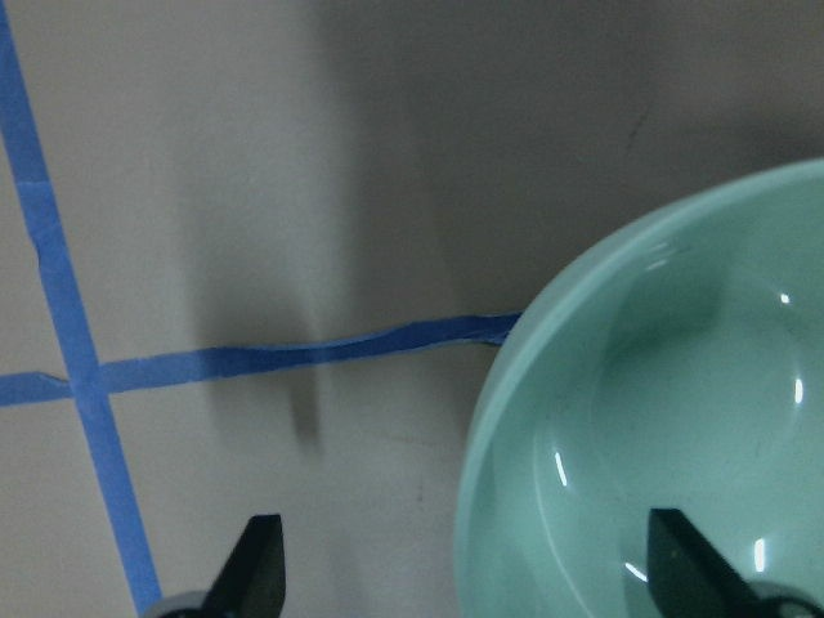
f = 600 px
How much left-right adjustment before the fingers are lined up with the green bowl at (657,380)?
[1] 5.9 cm left
[2] 5.9 cm right
2
What distance along the pointing axis separates the jaws from the green bowl?
2.1 cm.
Hand frame: the green bowl's up/down offset from the tool axis?
[1] 3.5 cm down
[2] 3.5 cm up
2
